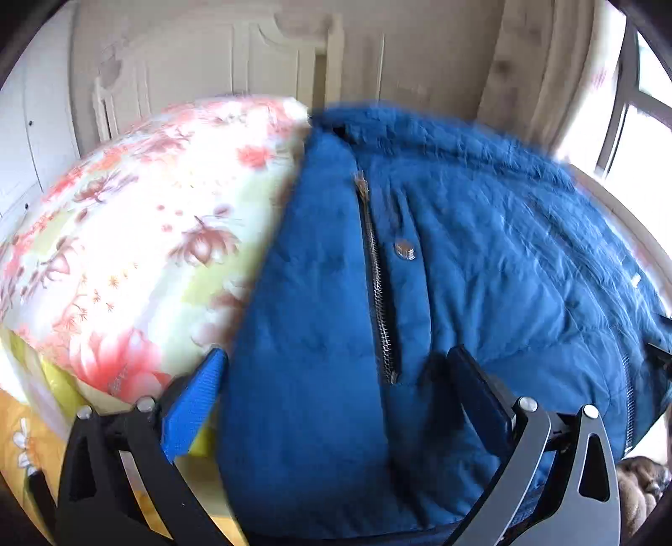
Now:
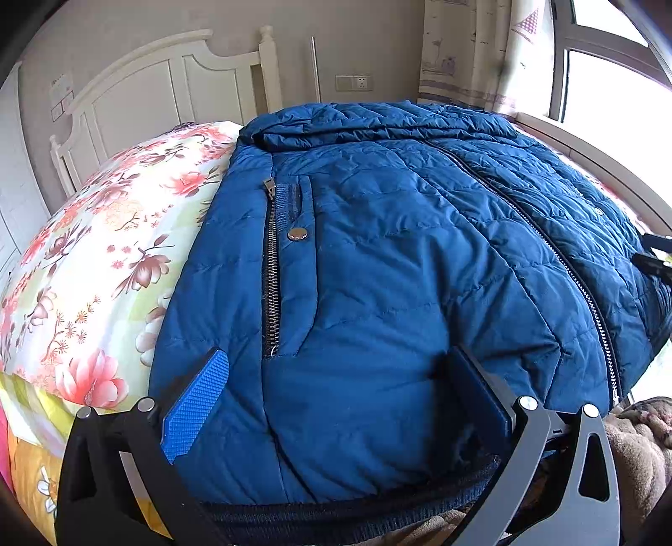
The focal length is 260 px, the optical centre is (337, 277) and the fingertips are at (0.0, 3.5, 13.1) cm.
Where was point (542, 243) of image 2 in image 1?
[599, 310]
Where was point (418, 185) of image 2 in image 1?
[505, 228]
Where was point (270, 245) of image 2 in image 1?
[372, 252]
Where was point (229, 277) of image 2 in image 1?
[335, 280]
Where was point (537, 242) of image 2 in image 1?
[596, 308]
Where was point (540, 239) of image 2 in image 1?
[597, 306]
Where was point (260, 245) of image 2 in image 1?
[361, 249]
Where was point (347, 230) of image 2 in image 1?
[455, 260]
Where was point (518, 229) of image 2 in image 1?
[584, 293]
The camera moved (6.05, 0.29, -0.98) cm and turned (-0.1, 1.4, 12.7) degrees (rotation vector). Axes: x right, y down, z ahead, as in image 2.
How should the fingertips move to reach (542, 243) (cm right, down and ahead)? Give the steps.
Match in image 1: (599, 310)
Lens distortion: too large to triangulate
Depth by eye ≈ 13.7 cm
Right of the camera ≈ 14.1 cm
Down from the camera ≈ -2.4 cm
Offset = (right, down, depth) - fingertips = (14.1, -2.4, 13.7) - (0.0, 3.5, 13.1) = (14.1, -5.9, 0.6) cm
Between the fingers? no
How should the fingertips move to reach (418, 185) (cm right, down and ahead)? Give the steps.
Match in image 1: (505, 228)
Lens distortion: too large to triangulate
Depth by eye ≈ 20.1 cm
Right of the camera ≈ 6.8 cm
Down from the camera ≈ -7.8 cm
Offset = (right, down, depth) - fingertips = (6.8, -7.8, 20.1) - (0.0, 3.5, 13.1) = (6.8, -11.3, 7.0) cm
Between the fingers? no
